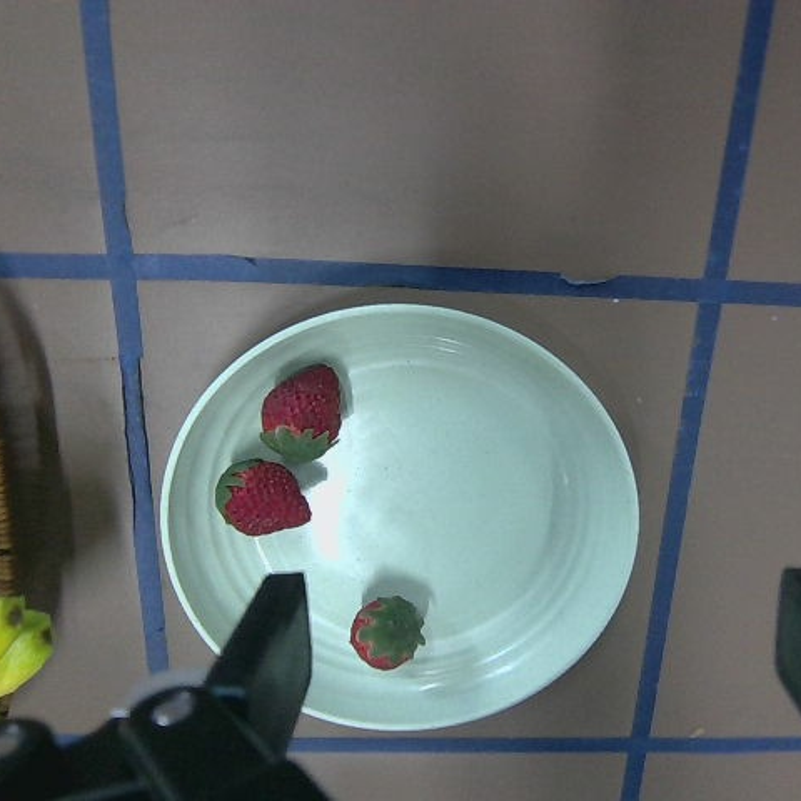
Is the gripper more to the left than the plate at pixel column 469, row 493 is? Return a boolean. False
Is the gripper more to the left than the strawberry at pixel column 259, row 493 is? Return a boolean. False
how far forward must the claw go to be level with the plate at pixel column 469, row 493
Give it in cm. ~17.6 cm.
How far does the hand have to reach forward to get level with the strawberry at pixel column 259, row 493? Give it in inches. ~5.7 in.
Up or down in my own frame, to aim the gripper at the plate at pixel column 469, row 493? Down.
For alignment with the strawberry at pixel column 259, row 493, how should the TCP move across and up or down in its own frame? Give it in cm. Left by 10.4 cm and down by 3.0 cm.
